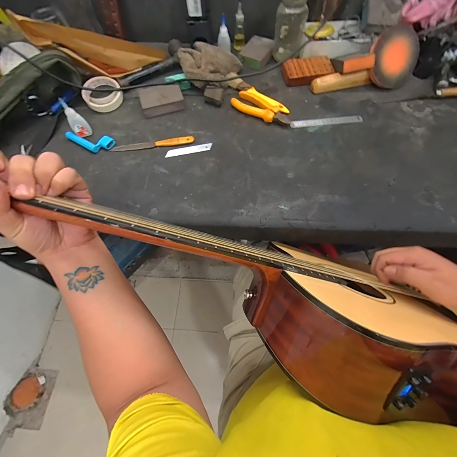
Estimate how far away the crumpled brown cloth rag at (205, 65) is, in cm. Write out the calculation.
Edge pixels: (176, 54), (240, 70)
Actual size across the view ≈ 16.8 cm
Apparent size = √((240 - 176)² + (70 - 54)²) = 66 px
Focal length ≈ 230 px
Depth = focal length × actual size / apparent size = 230 × 16.8 / 66 = 58.5 cm
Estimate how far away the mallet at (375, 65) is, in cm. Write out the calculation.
Edge pixels: (314, 93), (411, 25)
Actual size across the view ≈ 28.8 cm
Apparent size = √((411 - 314)² + (93 - 25)²) = 118 px
Depth = focal length × actual size / apparent size = 230 × 28.8 / 118 = 56.1 cm
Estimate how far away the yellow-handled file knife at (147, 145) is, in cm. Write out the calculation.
Edge pixels: (111, 151), (194, 139)
Actual size across the view ≈ 18.9 cm
Apparent size = √((194 - 111)² + (151 - 139)²) = 84 px
Depth = focal length × actual size / apparent size = 230 × 18.9 / 84 = 51.8 cm
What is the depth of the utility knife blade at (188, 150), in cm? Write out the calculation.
Edge pixels: (166, 154), (211, 146)
Actual size across the view ≈ 10.4 cm
Apparent size = √((211 - 166)² + (154 - 146)²) = 46 px
Depth = focal length × actual size / apparent size = 230 × 10.4 / 46 = 52.0 cm
